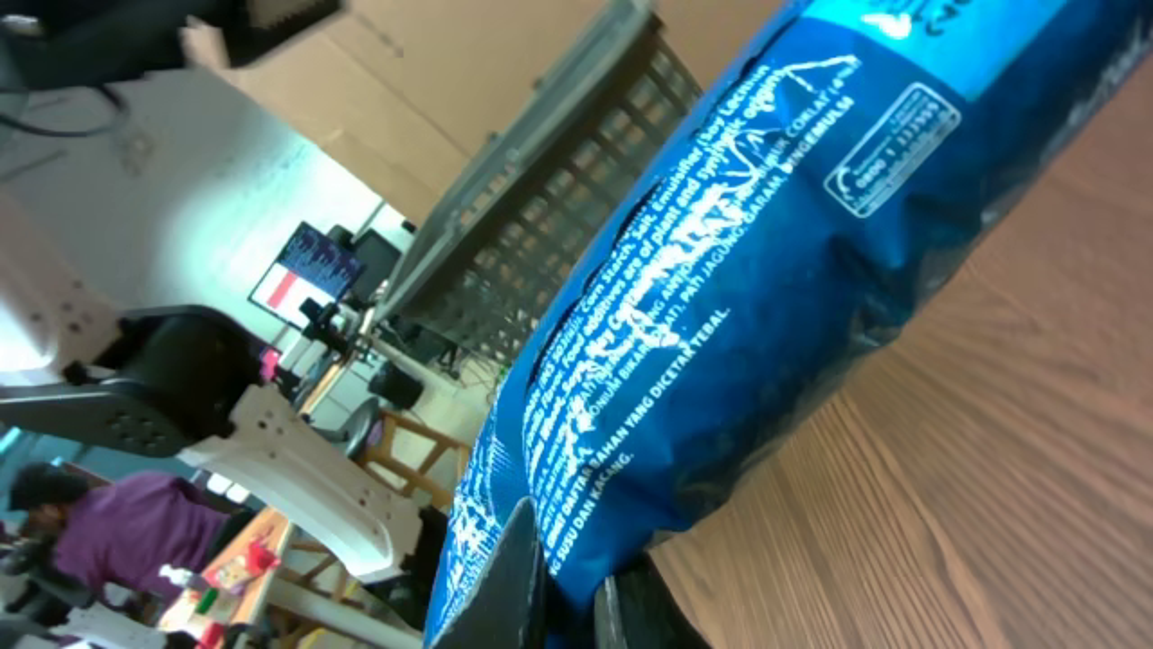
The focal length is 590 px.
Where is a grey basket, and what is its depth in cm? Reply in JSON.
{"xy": [526, 206], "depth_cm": 54.4}
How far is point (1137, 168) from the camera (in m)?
0.38
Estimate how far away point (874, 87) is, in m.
0.07
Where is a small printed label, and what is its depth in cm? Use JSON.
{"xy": [919, 123], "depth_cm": 7.3}
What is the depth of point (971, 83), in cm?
7.2
